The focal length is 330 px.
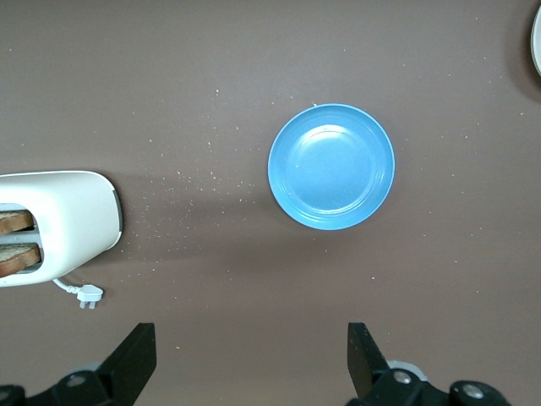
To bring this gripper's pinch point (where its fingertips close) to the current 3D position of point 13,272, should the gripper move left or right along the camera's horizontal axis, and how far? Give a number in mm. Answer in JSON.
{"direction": "left", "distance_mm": 285}

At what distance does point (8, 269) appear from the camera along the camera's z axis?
361 mm

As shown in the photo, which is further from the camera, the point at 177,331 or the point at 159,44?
the point at 177,331

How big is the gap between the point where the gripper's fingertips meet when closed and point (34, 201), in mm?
357

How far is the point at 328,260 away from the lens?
57.3 cm

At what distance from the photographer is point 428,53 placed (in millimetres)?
504

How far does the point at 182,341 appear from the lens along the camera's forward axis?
604 mm

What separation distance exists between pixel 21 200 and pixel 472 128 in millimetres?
647

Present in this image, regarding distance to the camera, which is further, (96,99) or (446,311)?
(446,311)

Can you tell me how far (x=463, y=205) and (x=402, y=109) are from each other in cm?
19.5

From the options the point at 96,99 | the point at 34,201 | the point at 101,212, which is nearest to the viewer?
the point at 34,201

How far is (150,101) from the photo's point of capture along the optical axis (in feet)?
1.694

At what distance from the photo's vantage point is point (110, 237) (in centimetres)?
51.2

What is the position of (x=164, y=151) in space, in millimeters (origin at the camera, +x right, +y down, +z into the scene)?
(-178, -89, 533)

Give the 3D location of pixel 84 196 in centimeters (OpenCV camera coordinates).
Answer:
(-26.3, -1.4, 45.1)

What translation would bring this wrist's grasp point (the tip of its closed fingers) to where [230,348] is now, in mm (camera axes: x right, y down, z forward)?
(-70, 201, 443)

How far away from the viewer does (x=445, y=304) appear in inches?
23.24

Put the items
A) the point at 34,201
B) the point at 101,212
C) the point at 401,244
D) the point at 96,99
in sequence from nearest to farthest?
the point at 34,201
the point at 101,212
the point at 96,99
the point at 401,244

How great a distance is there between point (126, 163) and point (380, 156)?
41.2 centimetres

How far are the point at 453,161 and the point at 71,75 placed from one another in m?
0.629

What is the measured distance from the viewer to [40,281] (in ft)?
1.340

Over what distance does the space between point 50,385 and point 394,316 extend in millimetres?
665

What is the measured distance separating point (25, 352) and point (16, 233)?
1.163 ft

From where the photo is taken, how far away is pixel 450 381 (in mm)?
624

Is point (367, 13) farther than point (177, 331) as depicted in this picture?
No

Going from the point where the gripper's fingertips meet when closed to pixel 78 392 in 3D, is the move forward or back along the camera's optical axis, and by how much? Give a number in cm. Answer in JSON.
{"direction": "back", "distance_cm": 6.7}

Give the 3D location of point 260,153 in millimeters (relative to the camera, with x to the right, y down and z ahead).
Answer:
(-21, -86, 534)
